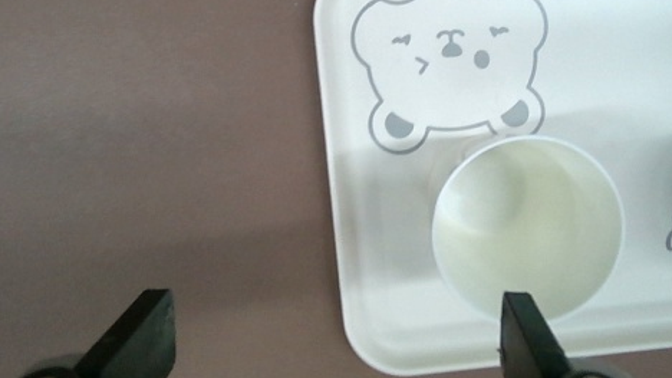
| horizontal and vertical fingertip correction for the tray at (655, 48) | Right by 161 millimetres; up by 84 millimetres |
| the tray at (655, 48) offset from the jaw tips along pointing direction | 139 millimetres |
